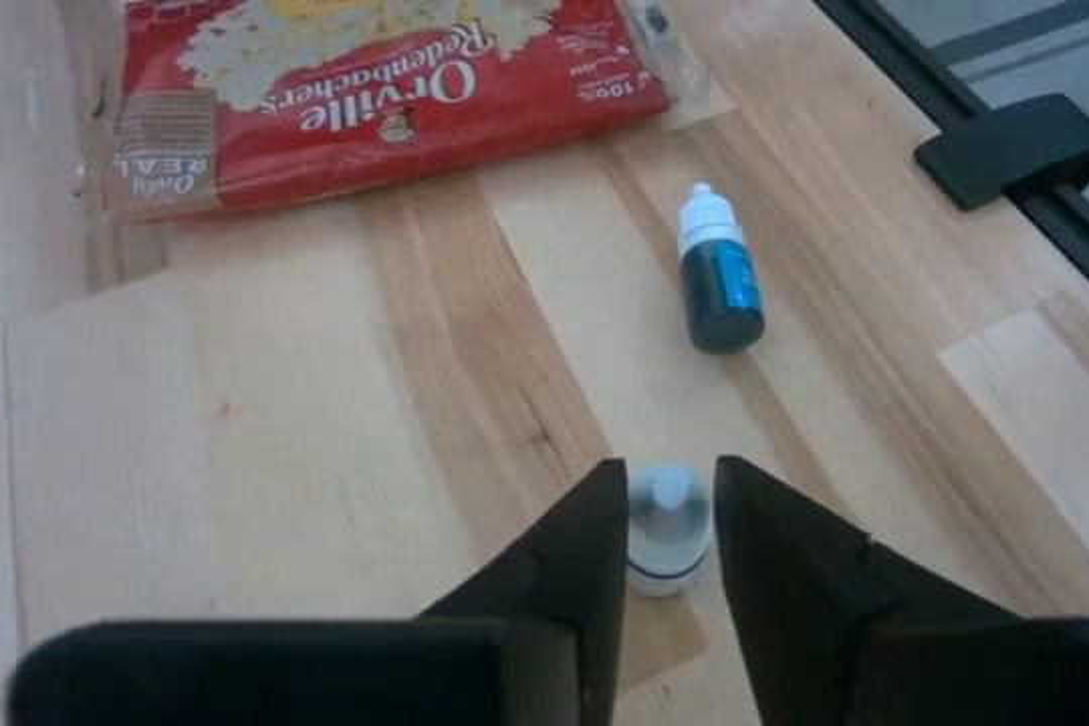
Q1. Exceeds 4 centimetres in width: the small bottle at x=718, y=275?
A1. no

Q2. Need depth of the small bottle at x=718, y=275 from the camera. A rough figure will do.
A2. 16 centimetres

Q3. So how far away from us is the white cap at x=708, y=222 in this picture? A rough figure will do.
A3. 17 centimetres

